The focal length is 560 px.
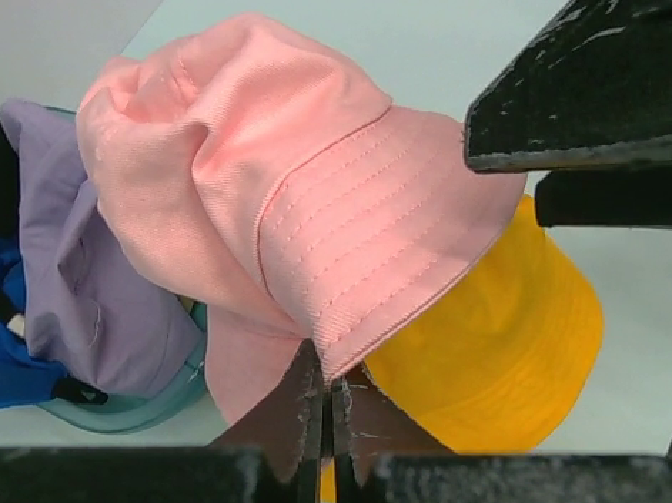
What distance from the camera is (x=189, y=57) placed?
6.90 inches

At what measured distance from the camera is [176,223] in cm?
16.9

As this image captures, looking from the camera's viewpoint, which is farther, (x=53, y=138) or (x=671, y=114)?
(x=53, y=138)

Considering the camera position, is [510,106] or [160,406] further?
[160,406]

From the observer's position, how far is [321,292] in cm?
12.2

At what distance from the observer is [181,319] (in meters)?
0.453

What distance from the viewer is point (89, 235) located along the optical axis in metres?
0.399

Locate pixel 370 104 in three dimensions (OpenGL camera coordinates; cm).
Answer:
(1.0, 4.2, -16.2)

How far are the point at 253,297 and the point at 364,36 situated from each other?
1.732 feet

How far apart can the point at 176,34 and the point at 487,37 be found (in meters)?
0.374

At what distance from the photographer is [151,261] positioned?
17.2 cm

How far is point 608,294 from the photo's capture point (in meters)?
0.439

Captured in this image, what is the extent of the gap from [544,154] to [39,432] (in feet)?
1.765

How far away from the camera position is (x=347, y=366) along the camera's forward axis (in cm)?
11.6

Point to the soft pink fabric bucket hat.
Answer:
(303, 183)

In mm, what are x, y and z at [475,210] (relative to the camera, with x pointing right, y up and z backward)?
(33, 10, -130)

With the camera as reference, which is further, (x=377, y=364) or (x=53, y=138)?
(x=53, y=138)

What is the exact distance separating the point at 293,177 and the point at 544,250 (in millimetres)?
194

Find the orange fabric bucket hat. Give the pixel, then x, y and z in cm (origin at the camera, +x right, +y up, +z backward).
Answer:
(502, 354), at (8.3, -5.1, -27.4)
